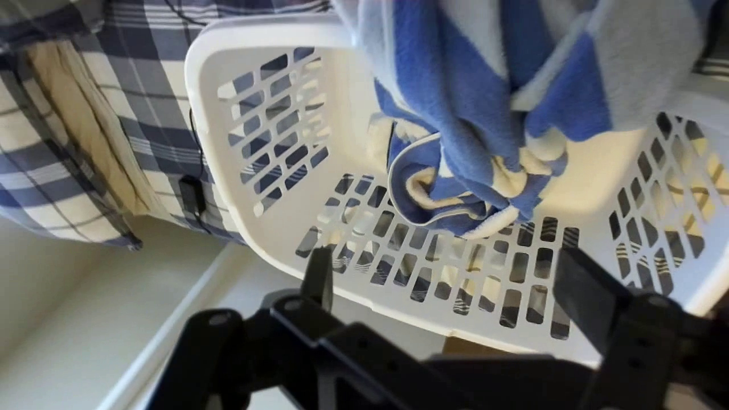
Question: Can you tell me which is farther away, the point at x=602, y=100 or the point at x=244, y=253?
Answer: the point at x=244, y=253

Question: How far away does the point at x=74, y=323 sit from the point where this was shot?
Answer: 152.5 centimeters

Question: How far back from the lens is the point at x=633, y=216?
Answer: 55.5 centimeters

